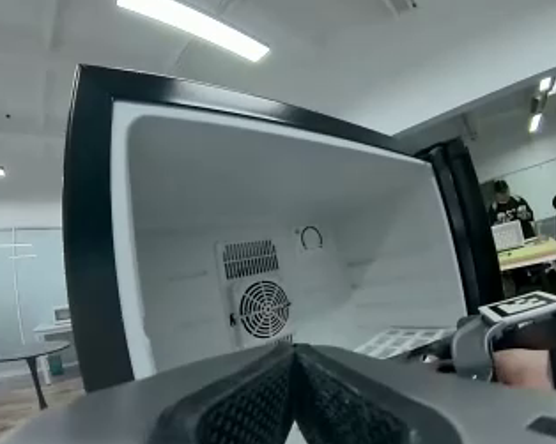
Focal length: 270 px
From where the picture was taken, the small round fan at column 262, row 308 is about 0.4 m away.
From where the picture was taken, the spot at pixel column 284, row 71 is about 3.4 m away.
From where the picture was taken, the spot at pixel column 314, row 78 is about 3.1 m away.
From where the picture was taken, the spot at pixel column 154, row 278 is about 0.3 m away.
From where the picture was taken, the spot at pixel column 378, row 121 is about 2.6 m away.
